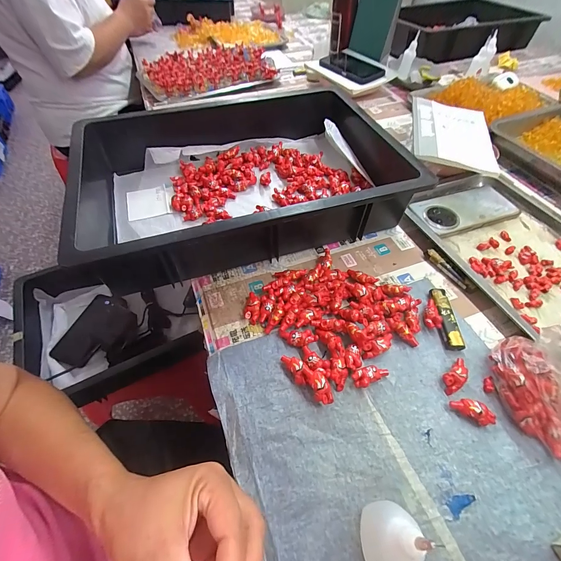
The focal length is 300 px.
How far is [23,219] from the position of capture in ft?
5.28

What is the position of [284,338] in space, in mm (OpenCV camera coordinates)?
(5, 66, 349)

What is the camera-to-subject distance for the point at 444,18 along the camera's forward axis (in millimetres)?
984

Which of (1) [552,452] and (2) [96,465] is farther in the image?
(1) [552,452]

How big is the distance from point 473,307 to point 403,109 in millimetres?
537

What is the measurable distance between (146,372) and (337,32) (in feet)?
3.12

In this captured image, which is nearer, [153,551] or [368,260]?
[153,551]

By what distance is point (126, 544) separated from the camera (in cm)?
19.4

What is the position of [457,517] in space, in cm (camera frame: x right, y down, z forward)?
(14.8, 19.7, 25.4)

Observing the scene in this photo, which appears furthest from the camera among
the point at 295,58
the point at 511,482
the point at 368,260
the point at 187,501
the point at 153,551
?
the point at 295,58

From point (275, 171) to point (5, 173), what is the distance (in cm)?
225.0

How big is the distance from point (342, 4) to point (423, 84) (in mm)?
288

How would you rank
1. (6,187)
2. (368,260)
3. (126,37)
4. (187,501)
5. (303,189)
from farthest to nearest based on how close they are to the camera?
(6,187)
(126,37)
(303,189)
(368,260)
(187,501)

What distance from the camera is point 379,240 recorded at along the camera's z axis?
45.4cm

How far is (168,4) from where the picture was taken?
4.892 feet

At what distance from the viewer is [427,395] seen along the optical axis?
31.6cm

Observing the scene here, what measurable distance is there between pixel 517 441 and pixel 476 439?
0.125 feet

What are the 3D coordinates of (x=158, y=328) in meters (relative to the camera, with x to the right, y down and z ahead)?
(-0.260, 0.101, 0.648)

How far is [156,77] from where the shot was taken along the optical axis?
2.754 ft

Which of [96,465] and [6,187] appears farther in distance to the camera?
[6,187]

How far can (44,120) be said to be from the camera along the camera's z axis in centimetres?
99.2

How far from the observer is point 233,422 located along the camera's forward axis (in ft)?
0.99

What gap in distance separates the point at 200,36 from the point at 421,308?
1415 mm
